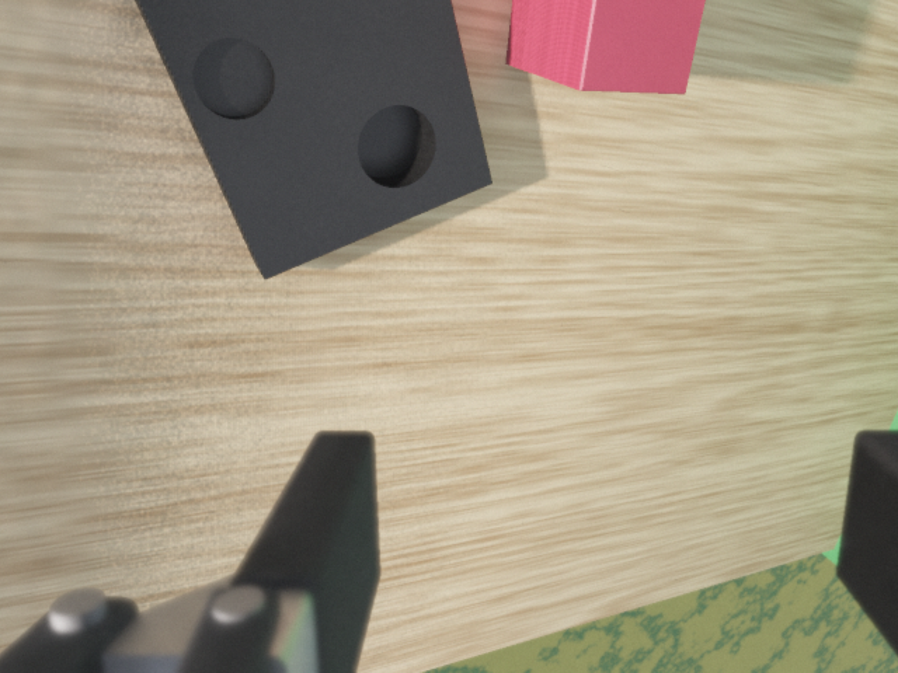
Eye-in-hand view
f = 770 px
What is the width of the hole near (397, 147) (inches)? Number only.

1.3

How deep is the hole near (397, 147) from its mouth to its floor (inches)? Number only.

0.6

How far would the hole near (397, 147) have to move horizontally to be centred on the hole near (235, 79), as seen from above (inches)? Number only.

2.6

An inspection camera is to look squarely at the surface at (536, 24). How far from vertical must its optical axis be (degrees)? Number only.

90

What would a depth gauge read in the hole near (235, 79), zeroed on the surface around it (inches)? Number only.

0.2

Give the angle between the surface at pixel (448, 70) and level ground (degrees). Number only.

0

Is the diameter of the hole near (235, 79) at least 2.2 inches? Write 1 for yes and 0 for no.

0

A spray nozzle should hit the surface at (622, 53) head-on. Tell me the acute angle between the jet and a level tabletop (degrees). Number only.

90

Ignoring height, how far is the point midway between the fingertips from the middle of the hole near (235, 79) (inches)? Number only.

1.1

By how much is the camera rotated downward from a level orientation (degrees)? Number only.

53

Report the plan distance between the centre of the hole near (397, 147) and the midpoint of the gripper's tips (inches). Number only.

1.9

